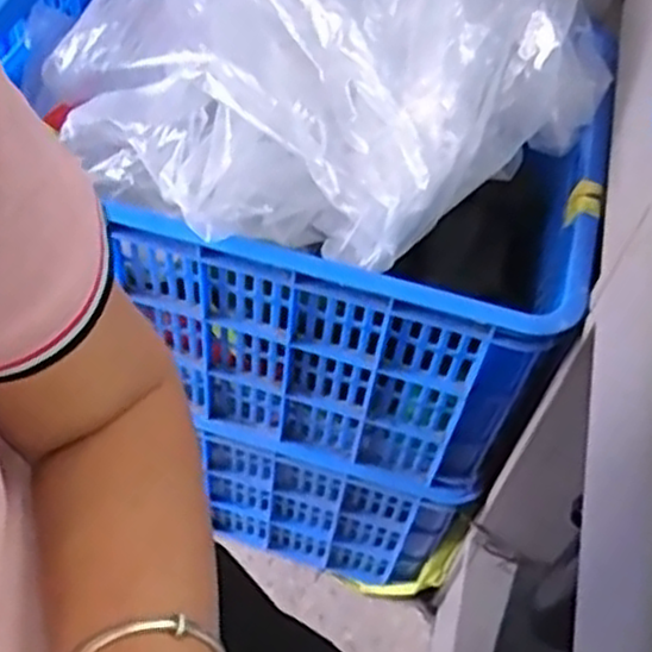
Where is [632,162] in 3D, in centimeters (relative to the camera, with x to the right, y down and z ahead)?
(33.4, -17.9, 95.3)

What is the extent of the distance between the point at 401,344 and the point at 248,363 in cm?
16.4

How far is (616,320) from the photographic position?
0.591m

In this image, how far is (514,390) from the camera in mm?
737

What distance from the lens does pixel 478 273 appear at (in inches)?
34.04

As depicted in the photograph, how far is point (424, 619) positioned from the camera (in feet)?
3.615

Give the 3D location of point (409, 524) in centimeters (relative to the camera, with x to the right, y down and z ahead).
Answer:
(9.2, 21.7, 96.6)

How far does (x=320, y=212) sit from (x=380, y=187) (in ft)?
0.229

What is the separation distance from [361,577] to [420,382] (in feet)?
1.480

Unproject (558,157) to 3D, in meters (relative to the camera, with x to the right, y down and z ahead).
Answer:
(0.221, -0.161, 0.829)

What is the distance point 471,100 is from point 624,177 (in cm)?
37.1

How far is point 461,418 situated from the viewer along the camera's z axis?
2.563ft

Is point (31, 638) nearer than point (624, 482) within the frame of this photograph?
Yes

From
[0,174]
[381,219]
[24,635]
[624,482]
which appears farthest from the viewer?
[381,219]

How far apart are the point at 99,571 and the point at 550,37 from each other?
546mm

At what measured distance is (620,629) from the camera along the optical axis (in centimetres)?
46.4

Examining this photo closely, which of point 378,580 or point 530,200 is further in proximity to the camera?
point 378,580

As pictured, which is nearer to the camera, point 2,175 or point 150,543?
point 2,175

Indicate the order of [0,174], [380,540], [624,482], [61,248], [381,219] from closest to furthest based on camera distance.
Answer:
[0,174], [61,248], [624,482], [381,219], [380,540]

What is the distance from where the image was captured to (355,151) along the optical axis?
67.5 centimetres

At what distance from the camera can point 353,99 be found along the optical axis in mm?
682

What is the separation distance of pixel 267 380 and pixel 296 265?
20.1 cm

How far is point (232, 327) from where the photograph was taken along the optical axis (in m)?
0.765
